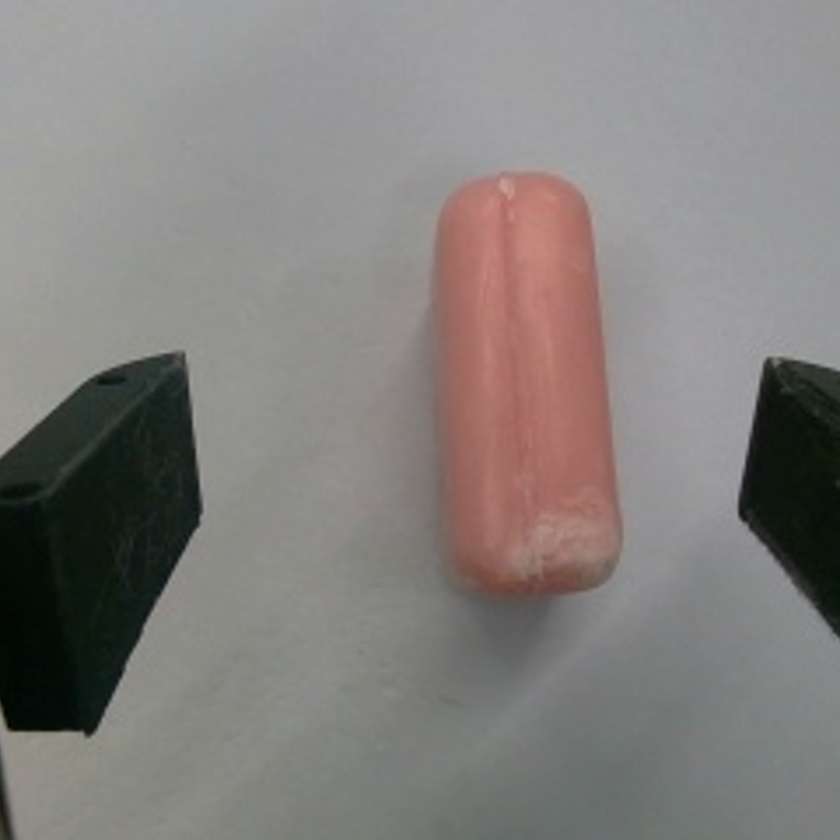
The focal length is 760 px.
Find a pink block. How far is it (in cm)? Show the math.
Location: (523, 390)
Edge pixels: (505, 176), (540, 594)
Apparent size = √((540 - 505)² + (594 - 176)²) = 419 px
Actual size ≈ 7.6 cm
Depth = focal length · actual size / apparent size = 760 · 7.6 / 419 = 13.8 cm
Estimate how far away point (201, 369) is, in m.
0.186
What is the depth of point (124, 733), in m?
0.166
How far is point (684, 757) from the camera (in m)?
0.167
